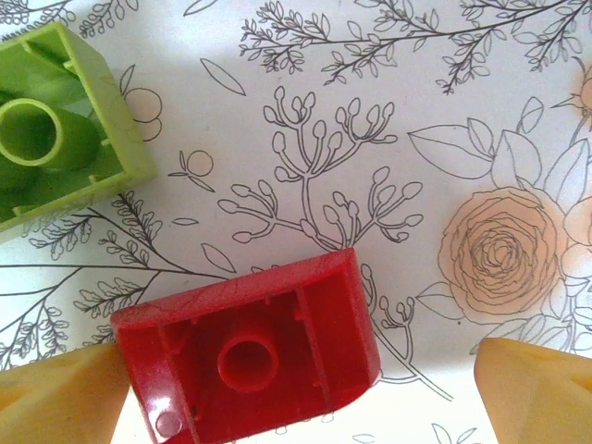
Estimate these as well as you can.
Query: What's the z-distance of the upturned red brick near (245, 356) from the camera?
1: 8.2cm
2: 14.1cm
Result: 1
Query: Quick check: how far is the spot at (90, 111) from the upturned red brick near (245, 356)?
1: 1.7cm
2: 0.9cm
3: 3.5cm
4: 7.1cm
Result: 4
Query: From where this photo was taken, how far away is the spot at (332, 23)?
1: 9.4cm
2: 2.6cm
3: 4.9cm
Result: 1
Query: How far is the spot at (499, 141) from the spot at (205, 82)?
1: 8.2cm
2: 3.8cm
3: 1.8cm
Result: 1
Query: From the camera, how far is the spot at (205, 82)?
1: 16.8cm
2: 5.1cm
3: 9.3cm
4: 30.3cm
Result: 3
